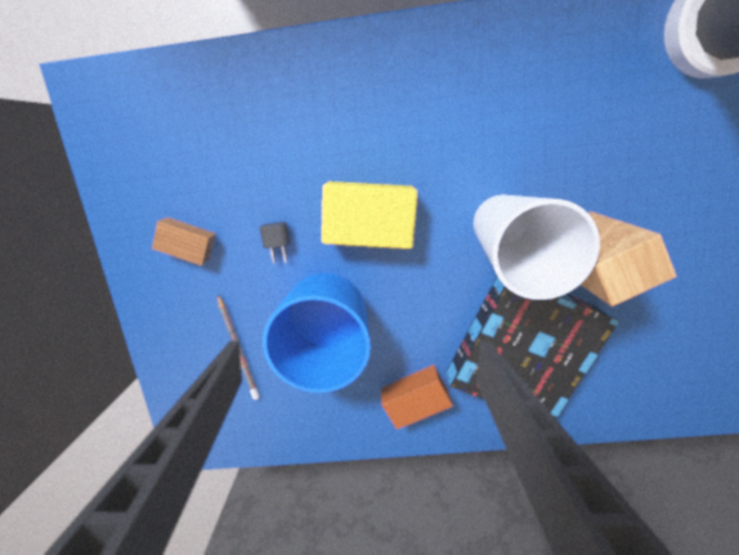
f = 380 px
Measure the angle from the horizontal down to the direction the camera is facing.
70°
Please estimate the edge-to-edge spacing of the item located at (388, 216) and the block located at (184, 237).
12.0 cm
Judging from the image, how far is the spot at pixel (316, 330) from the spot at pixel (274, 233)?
12.2 cm
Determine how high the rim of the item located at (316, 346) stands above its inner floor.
7.3 cm
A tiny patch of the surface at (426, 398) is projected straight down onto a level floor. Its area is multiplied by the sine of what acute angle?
90°
